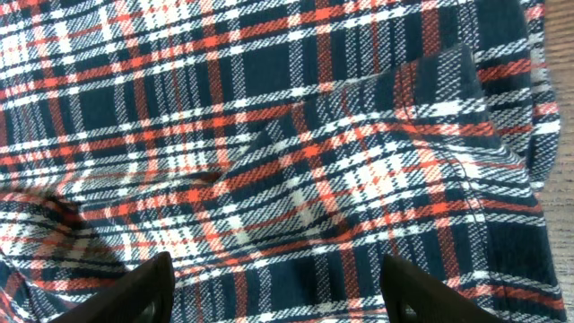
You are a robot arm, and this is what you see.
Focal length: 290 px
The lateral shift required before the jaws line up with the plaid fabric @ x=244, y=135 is 0.018 m left.
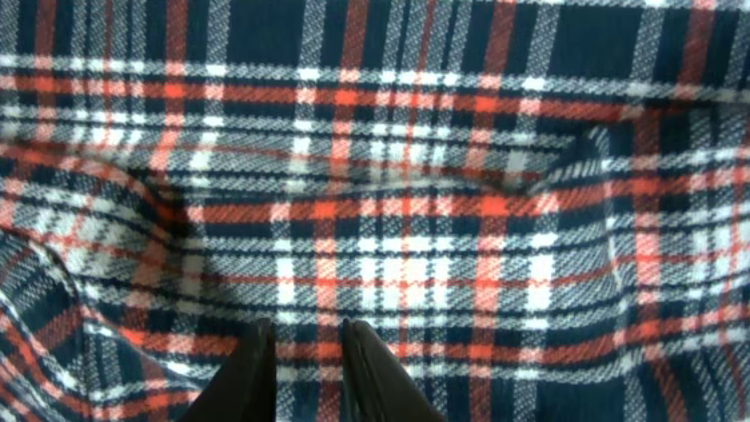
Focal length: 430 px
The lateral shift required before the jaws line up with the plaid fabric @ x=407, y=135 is 0.025 m right.
